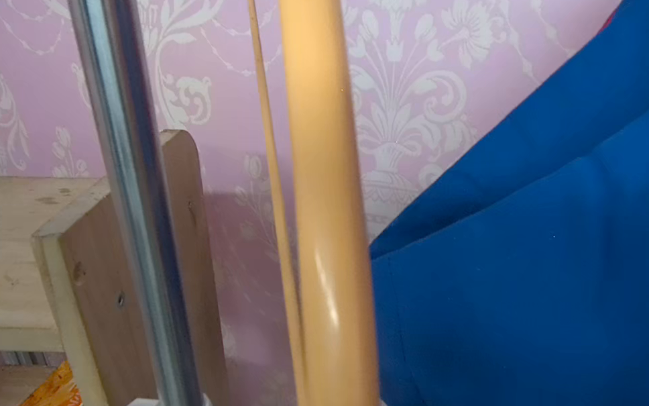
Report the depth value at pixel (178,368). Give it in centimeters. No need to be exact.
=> 19 centimeters
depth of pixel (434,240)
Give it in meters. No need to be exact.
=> 0.17 meters
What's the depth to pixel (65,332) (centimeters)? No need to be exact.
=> 23 centimeters
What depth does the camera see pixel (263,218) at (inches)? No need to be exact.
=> 20 inches
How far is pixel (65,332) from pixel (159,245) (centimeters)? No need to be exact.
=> 10 centimeters
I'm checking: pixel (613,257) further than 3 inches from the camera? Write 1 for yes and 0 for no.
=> 1
